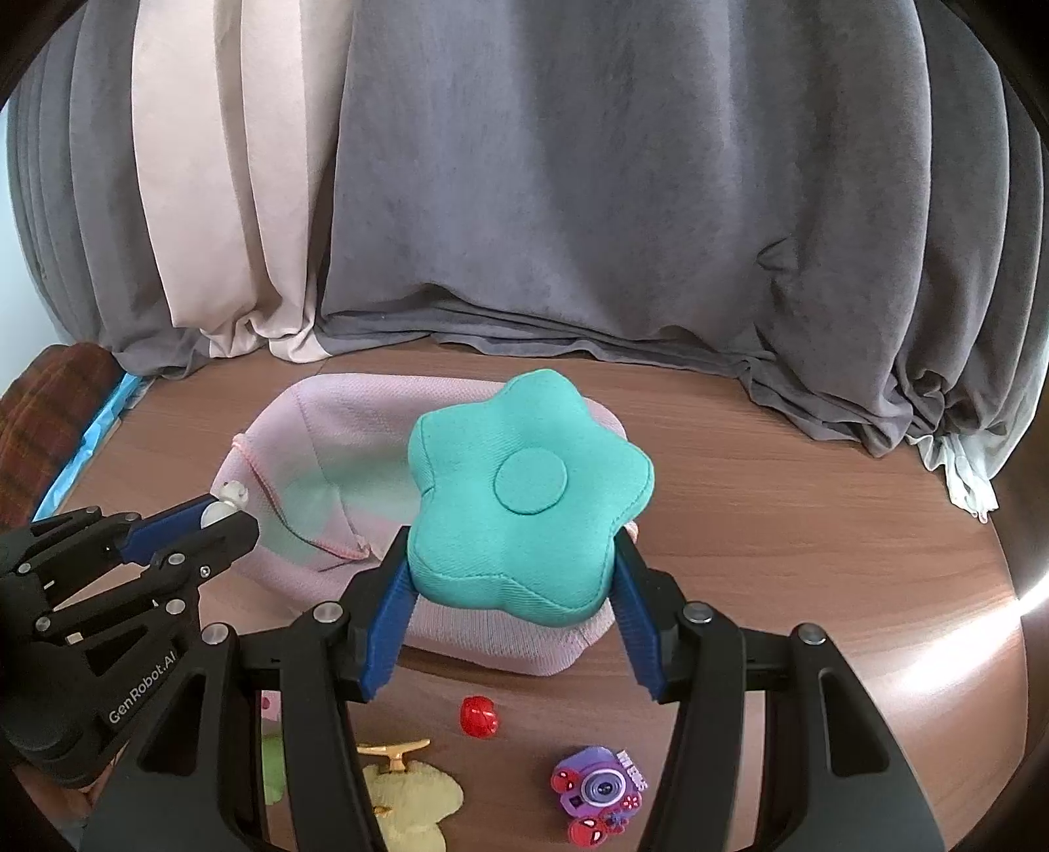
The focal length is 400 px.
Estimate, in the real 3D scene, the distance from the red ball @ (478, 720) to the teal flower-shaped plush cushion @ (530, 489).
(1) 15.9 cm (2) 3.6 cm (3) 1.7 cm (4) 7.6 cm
1
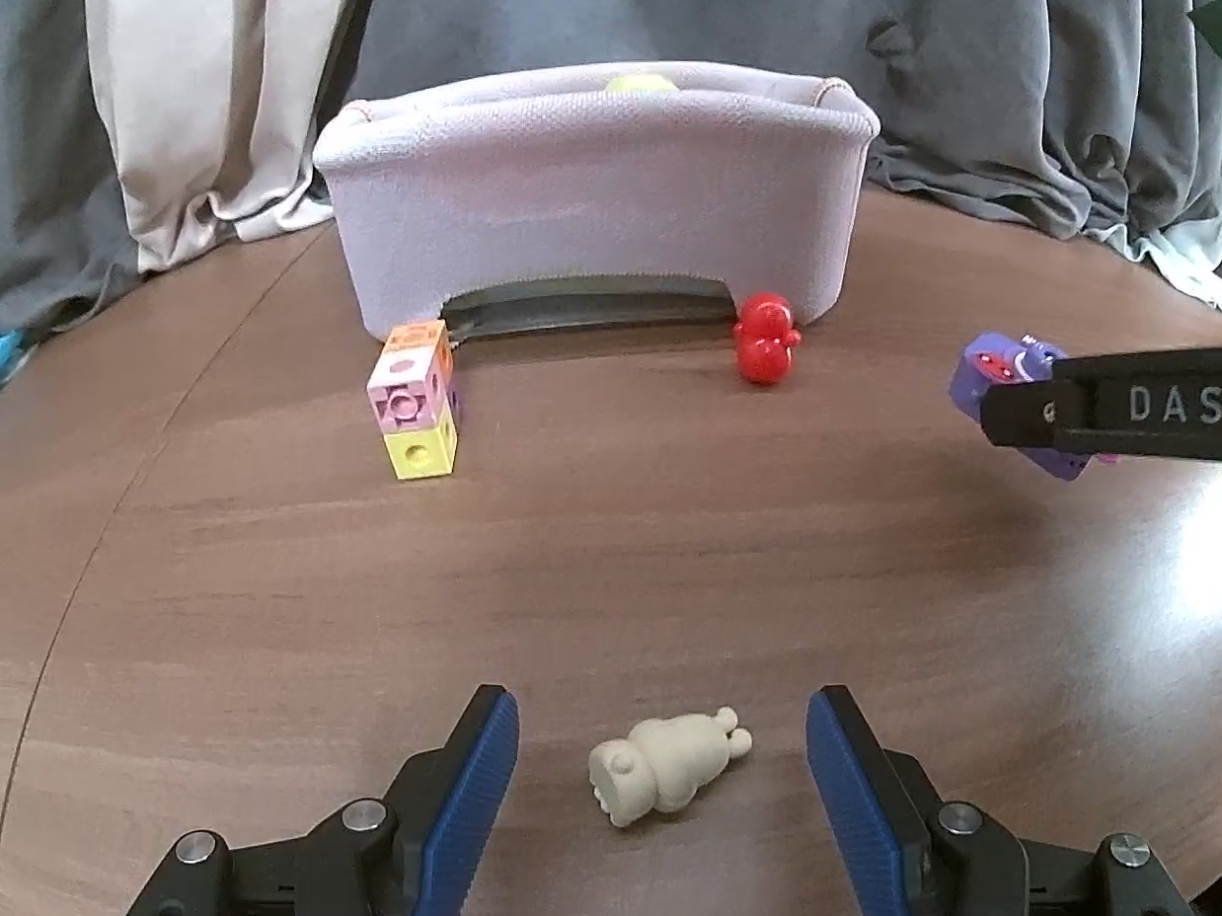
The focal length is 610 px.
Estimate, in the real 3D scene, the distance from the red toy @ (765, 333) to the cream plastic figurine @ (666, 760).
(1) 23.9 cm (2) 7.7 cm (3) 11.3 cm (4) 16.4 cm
4
